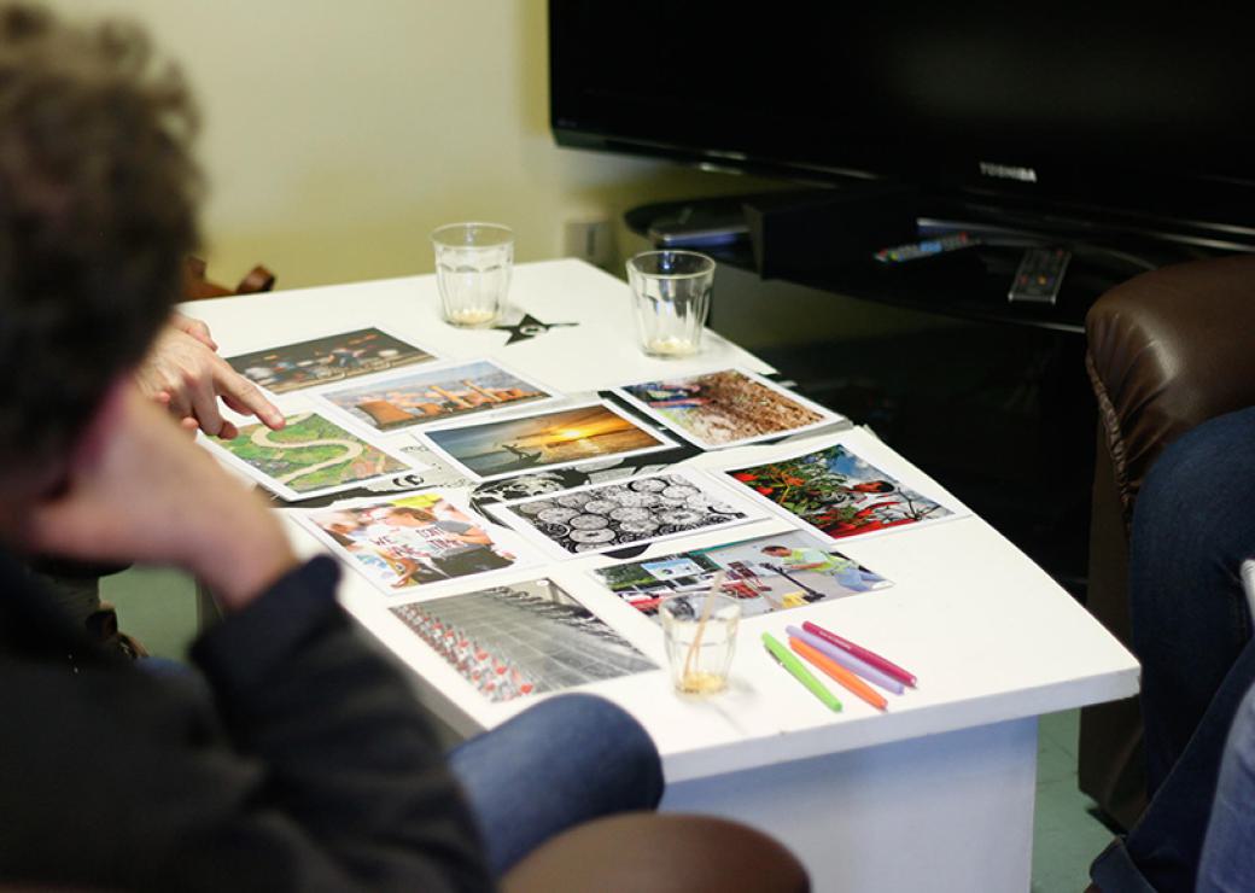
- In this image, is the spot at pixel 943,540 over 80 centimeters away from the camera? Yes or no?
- Yes.
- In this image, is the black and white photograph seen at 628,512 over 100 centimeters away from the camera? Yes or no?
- Yes.
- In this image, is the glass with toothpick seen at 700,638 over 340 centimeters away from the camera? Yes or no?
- No.
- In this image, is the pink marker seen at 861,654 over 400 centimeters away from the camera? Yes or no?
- No.
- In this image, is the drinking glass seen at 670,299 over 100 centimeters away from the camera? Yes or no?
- Yes.
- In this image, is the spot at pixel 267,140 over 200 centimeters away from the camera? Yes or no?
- Yes.
